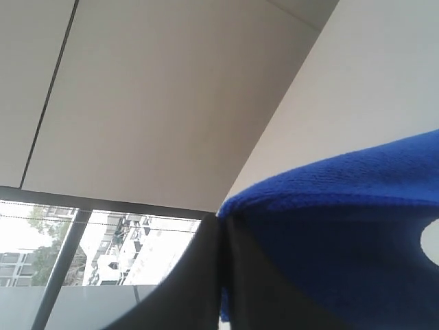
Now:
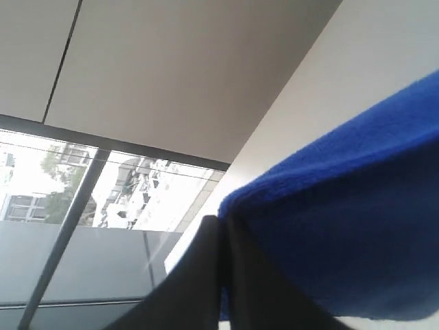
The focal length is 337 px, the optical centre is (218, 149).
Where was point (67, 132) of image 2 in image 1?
[47, 195]
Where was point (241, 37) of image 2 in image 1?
[215, 93]
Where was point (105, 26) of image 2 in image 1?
[81, 92]
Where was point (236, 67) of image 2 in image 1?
[214, 120]
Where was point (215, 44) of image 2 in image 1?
[191, 100]
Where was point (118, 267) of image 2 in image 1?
hidden
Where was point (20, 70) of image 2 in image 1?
out of view
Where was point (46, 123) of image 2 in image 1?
[23, 188]
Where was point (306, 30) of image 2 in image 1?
[277, 82]
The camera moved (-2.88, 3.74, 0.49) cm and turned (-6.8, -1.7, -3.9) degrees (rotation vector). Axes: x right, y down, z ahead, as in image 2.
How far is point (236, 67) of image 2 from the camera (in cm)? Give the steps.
In image 1: (214, 120)
Lens distortion: small
With the camera's turn undone = (214, 120) rotated by (6.8, 1.7, 3.9) degrees = (227, 79)
Parallax in y = 79 - 67 = 12 px
Pixels from centre = 79 - 149 = -70 px
Depth = (focal length * move down - pixels from centre * move ahead) / parallax = (337 * 3.74 - (-70) * 0.49) / 12 = (1260.38 - (-34.3)) / 12 = 1294.68 / 12 = 107.9 cm
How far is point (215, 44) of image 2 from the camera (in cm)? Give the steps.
In image 1: (191, 100)
Lens distortion: small
With the camera's turn undone = (191, 100) rotated by (6.8, 1.7, 3.9) degrees = (205, 57)
Parallax in y = 57 - 44 = 13 px
Pixels from centre = 57 - 149 = -92 px
Depth = (focal length * move down - pixels from centre * move ahead) / parallax = (337 * 3.74 - (-92) * 0.49) / 13 = (1260.38 - (-45.08)) / 13 = 1305.46 / 13 = 100.4 cm
